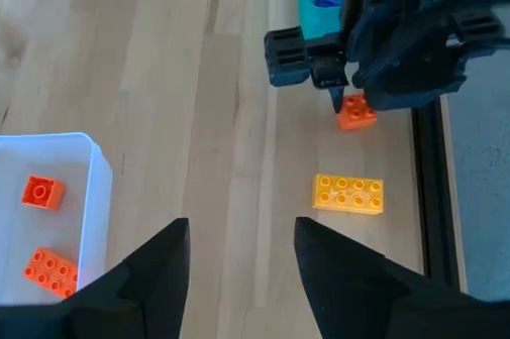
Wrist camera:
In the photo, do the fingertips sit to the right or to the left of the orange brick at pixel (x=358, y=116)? left
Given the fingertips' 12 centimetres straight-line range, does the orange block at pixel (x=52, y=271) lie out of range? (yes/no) yes
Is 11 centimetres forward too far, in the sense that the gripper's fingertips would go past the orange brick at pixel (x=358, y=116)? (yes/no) no
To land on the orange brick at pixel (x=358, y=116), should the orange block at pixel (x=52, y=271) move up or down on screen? up
